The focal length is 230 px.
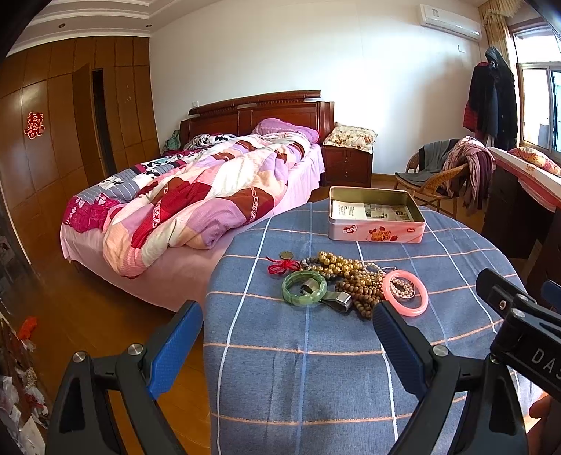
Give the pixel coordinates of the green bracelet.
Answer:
(304, 288)

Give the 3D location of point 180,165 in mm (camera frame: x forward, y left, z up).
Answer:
(1415, 691, 433)

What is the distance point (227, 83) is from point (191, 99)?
0.611 meters

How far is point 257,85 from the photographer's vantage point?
234.6cm

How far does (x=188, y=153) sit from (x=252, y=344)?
214.2 centimetres

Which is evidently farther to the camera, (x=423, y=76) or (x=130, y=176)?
(x=423, y=76)

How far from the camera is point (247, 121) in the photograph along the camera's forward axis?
2.410 metres

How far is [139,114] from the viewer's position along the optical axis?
2.617 m

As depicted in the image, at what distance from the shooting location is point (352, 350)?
0.215 metres

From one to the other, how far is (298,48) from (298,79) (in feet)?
1.389

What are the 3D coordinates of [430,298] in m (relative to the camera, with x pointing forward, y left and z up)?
(0.267, -0.221, -0.101)

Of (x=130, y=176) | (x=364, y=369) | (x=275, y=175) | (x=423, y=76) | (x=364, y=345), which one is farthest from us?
(x=423, y=76)

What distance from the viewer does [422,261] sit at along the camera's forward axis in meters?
0.338

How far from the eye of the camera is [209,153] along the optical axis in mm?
1354

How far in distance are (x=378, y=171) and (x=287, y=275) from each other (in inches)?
98.11

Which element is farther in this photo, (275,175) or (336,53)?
(336,53)

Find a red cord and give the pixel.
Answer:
[280, 267]

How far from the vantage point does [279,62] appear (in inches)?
84.07

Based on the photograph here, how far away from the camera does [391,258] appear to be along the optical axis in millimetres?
359
